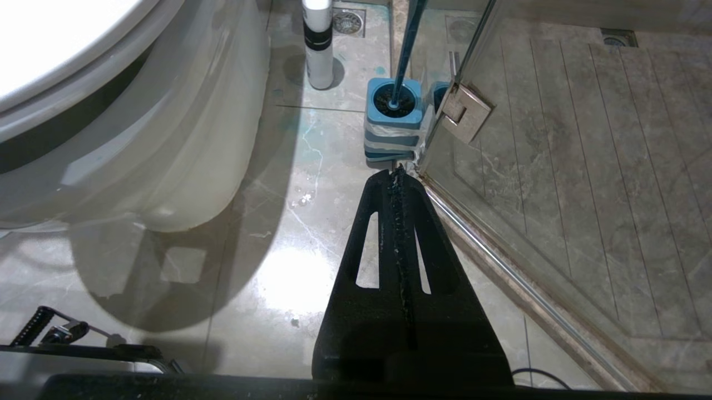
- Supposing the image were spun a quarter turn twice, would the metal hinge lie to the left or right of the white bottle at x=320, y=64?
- left
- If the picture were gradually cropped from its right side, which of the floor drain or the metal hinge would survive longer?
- the floor drain
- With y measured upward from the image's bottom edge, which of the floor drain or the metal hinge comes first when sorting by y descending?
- the floor drain
